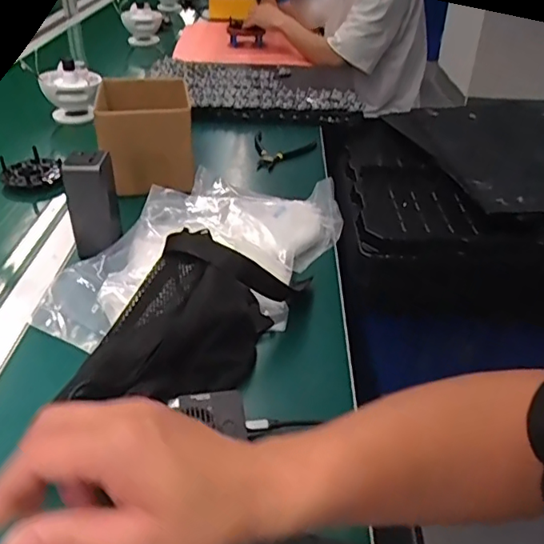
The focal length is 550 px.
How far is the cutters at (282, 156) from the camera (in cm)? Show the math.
Edges: (254, 136), (315, 148)
Actual size ≈ 10.6 cm
Size in the image = √((315 − 254)² + (148 − 136)²) = 62 px
Distance = focal length × actual size ÷ size in the image = 550 × 10.6 ÷ 62 = 94.0 cm
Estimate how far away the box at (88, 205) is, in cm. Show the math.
Edges: (79, 151), (96, 254)
Actual size ≈ 12.6 cm
Size in the image = √((96 − 79)² + (254 − 151)²) = 104 px
Distance = focal length × actual size ÷ size in the image = 550 × 12.6 ÷ 104 = 66.6 cm
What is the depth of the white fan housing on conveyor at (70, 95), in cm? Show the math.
Edges: (69, 58), (69, 124)
Actual size ≈ 12.5 cm
Size in the image = 124 − 58 = 66 px
Distance = focal length × actual size ÷ size in the image = 550 × 12.5 ÷ 66 = 104.2 cm
